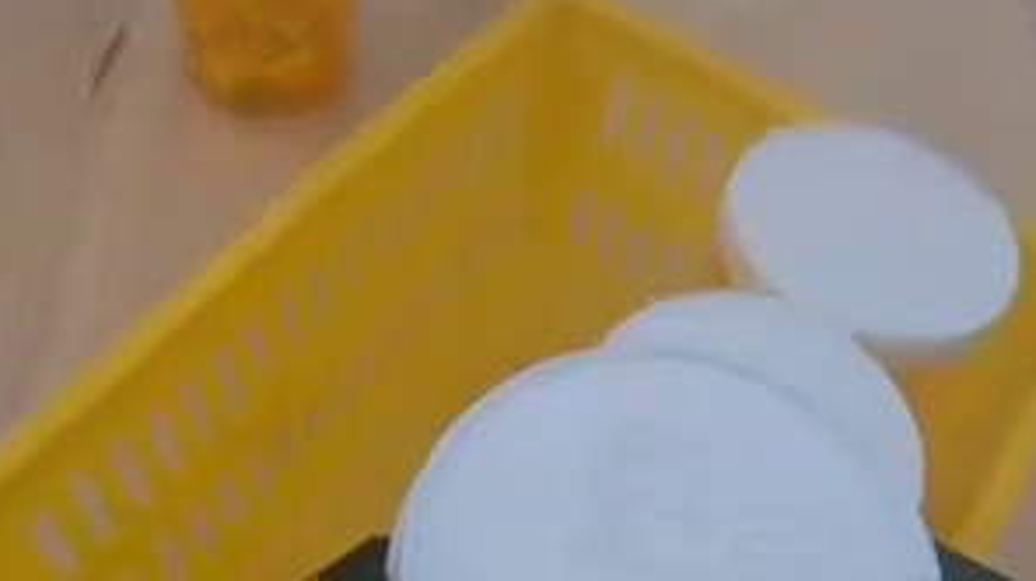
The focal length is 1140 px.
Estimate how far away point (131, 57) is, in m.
0.261
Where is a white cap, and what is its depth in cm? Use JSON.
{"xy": [866, 232], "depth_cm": 18.4}
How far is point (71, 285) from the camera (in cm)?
22.6
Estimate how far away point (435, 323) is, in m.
0.218
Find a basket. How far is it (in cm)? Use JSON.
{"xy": [498, 218], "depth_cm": 22.4}
